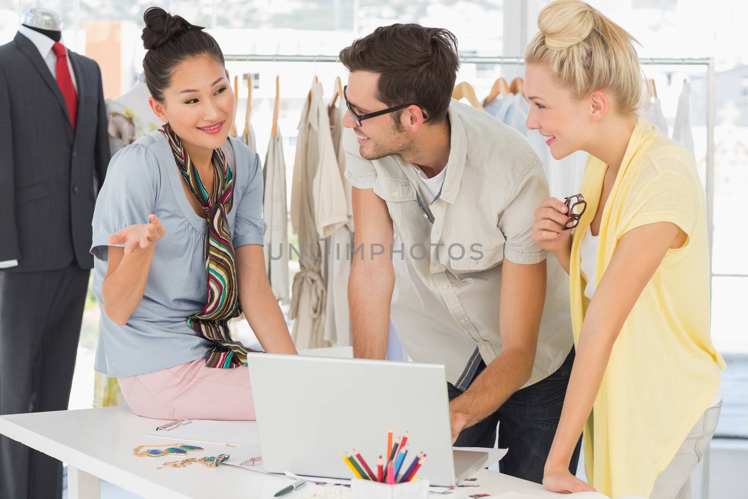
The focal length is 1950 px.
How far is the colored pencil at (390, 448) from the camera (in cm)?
291.8
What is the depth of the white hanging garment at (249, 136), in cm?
457.2
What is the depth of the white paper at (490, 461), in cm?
325.2
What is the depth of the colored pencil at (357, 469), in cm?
294.3
